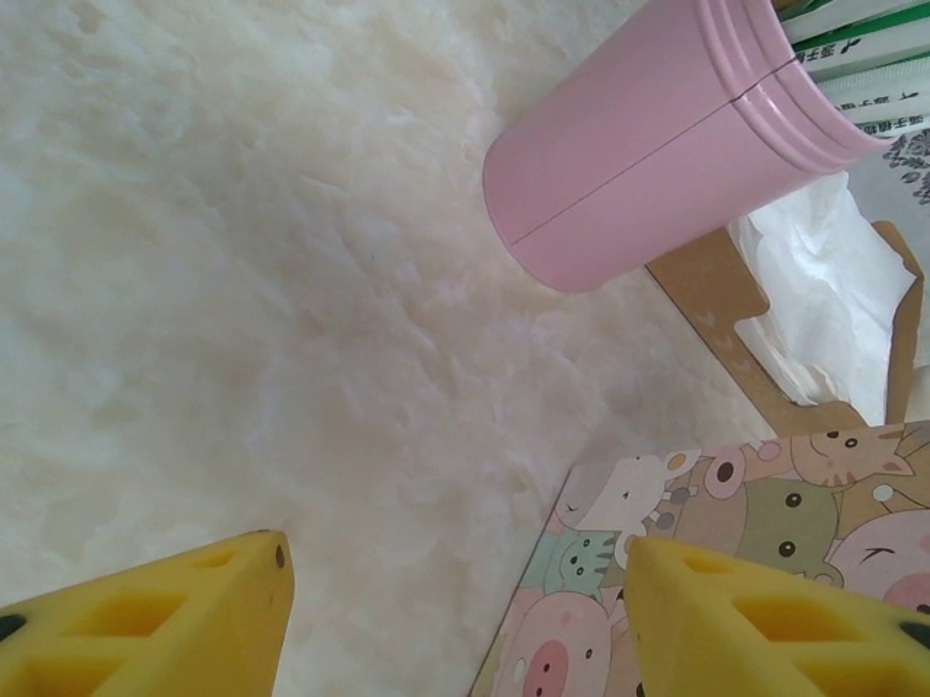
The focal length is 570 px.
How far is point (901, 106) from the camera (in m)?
0.179
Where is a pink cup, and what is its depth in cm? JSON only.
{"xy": [692, 119], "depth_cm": 21.1}
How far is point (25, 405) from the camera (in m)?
0.181
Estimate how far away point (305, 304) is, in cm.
24.0
